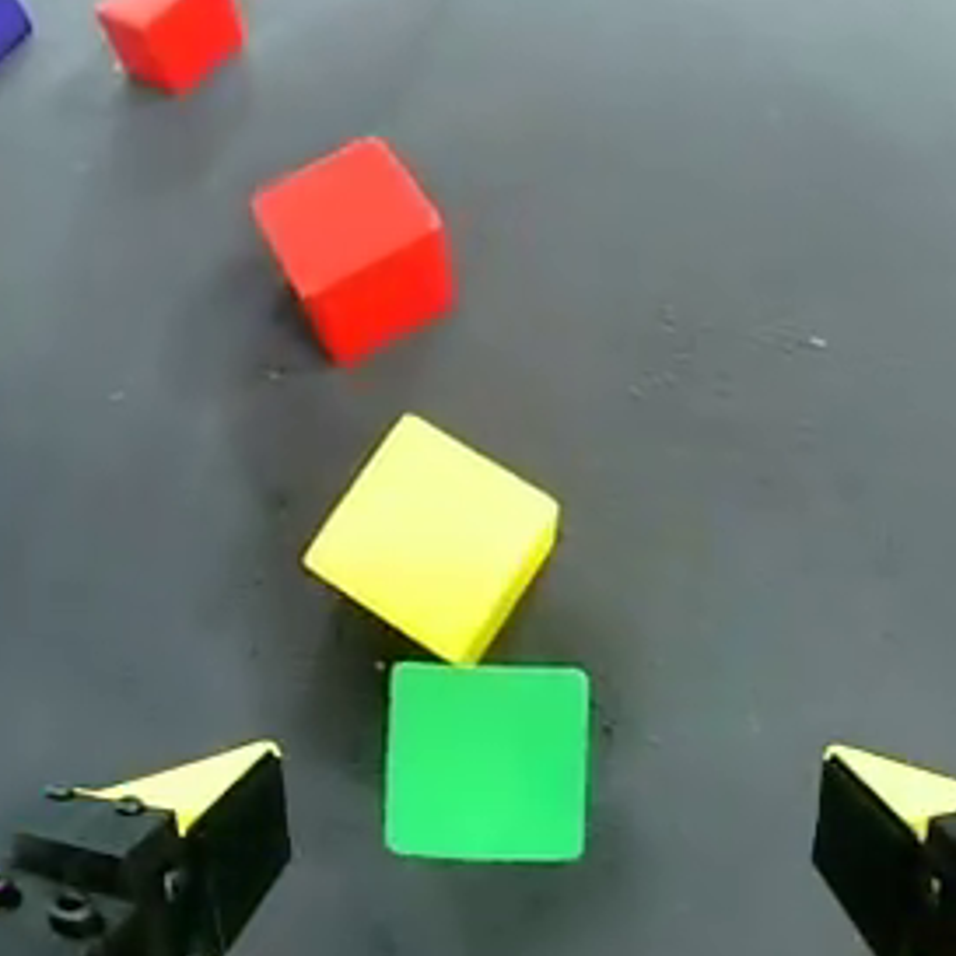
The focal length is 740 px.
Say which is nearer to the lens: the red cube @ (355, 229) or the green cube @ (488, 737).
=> The green cube.
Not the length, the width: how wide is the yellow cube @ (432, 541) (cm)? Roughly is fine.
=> Approximately 3 cm.
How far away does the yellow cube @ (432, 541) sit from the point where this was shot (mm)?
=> Approximately 114 mm.
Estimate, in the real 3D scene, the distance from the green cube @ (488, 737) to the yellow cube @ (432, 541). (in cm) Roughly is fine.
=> Approximately 3 cm.
